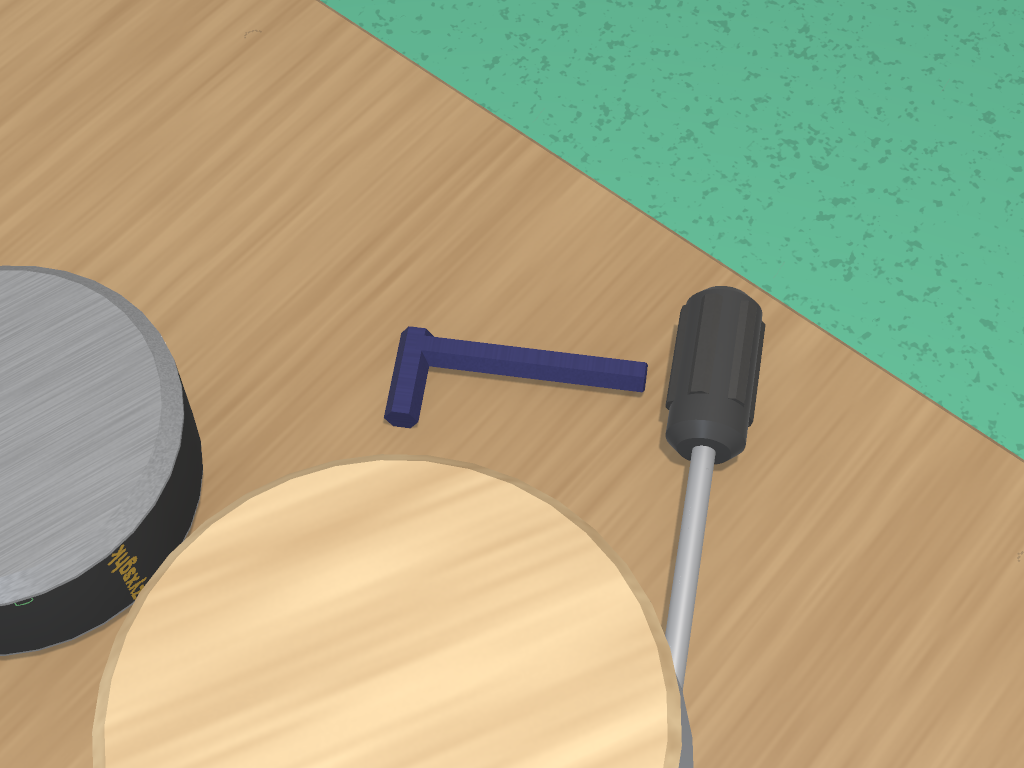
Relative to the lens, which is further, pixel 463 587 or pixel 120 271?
pixel 120 271

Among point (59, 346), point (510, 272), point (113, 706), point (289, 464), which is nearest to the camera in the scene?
point (113, 706)

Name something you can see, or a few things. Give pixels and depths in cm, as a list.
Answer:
- hex key (497, 362): 39.5 cm

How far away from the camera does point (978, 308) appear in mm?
1225

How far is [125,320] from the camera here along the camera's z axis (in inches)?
14.45

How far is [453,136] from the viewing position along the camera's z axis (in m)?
0.438

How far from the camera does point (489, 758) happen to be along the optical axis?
21.0 centimetres

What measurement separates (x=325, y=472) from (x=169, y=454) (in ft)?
0.432

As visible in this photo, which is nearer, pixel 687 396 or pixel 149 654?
pixel 149 654

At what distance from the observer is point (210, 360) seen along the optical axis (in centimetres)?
40.3

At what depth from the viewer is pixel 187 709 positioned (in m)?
0.213

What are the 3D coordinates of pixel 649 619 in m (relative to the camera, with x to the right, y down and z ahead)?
(0.018, 0.032, 0.220)

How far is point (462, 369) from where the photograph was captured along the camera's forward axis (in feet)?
1.302

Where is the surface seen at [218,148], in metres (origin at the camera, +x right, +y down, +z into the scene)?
(-0.078, -0.062, 0.436)

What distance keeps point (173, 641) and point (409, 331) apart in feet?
0.615

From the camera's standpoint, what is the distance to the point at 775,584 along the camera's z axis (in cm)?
37.3

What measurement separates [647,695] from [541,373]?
7.32 inches
